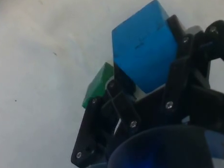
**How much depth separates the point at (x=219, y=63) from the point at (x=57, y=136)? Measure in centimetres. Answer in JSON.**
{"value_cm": 10.5}

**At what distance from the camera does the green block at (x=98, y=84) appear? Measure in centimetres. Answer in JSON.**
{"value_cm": 35.3}

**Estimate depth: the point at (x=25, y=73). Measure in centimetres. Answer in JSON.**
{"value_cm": 41.6}

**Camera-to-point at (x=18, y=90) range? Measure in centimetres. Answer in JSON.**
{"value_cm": 43.5}

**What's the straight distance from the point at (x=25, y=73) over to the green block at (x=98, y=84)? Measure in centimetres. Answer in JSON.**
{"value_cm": 12.5}

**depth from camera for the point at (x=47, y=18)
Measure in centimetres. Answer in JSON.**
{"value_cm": 36.6}

